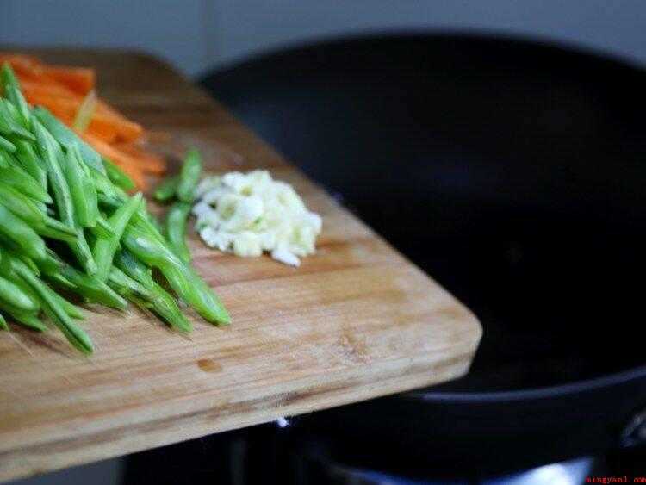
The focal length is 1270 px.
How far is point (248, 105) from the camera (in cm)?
63.9
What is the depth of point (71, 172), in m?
0.429
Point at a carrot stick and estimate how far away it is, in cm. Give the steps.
Position in the image: (117, 158)
Edges: (77, 132), (146, 183)
Span in the image = √((146 − 77)² + (183 − 132)²) = 86 px
True span ≈ 3.4 cm
Distance = focal length × true span ÷ span in the image = 1270 × 3.4 ÷ 86 = 50.2 cm
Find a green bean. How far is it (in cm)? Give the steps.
Position in the image: (63, 195)
Edges: (35, 119), (90, 274)
Span in the image = √((90 − 35)² + (274 − 119)²) = 164 px
True span ≈ 5.5 cm
Distance = focal length × true span ÷ span in the image = 1270 × 5.5 ÷ 164 = 42.6 cm
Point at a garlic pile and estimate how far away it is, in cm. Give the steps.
Position in the image: (255, 217)
Edges: (195, 197), (316, 236)
Span in the image = √((316 − 195)² + (236 − 197)²) = 127 px
True span ≈ 4.7 cm
Distance = focal length × true span ÷ span in the image = 1270 × 4.7 ÷ 127 = 47.0 cm
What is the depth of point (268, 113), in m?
0.644
